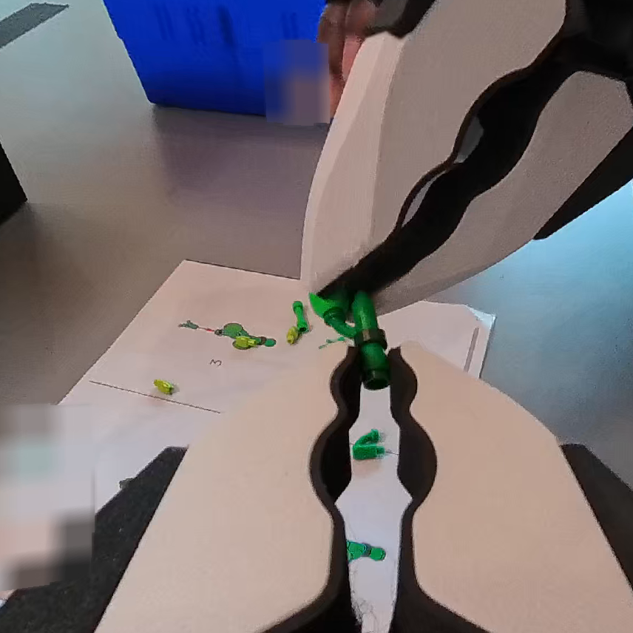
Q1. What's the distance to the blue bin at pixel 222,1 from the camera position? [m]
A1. 0.424 metres

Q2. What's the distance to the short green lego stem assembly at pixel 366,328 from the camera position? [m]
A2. 0.135 metres

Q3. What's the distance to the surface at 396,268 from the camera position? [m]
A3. 0.145 metres

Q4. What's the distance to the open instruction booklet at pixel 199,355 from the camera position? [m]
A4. 0.292 metres

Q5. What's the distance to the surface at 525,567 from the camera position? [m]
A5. 0.069 metres

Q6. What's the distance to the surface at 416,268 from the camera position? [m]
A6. 0.144 metres

